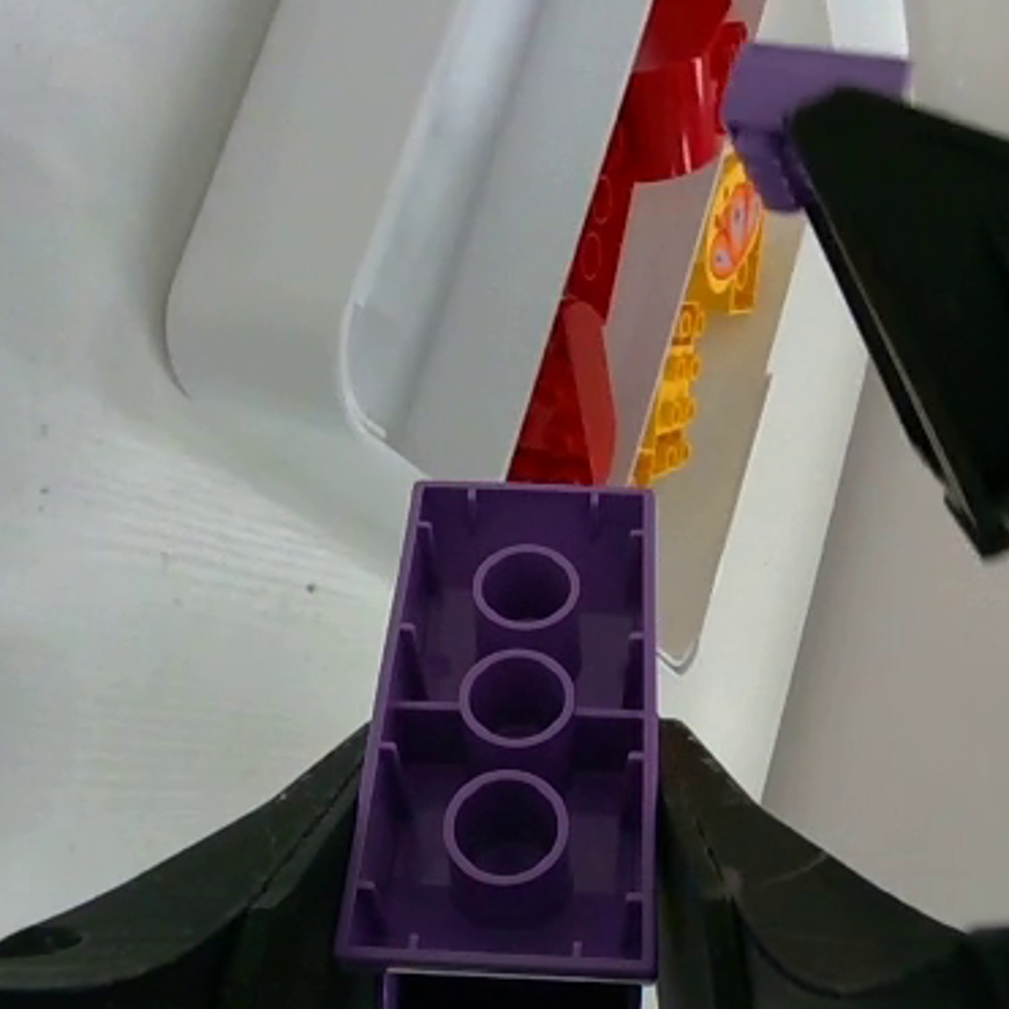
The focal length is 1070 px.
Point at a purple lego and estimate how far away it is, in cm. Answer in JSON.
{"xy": [499, 893], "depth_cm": 10.7}
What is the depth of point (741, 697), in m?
0.698
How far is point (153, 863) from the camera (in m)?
0.231
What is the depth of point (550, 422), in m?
0.297
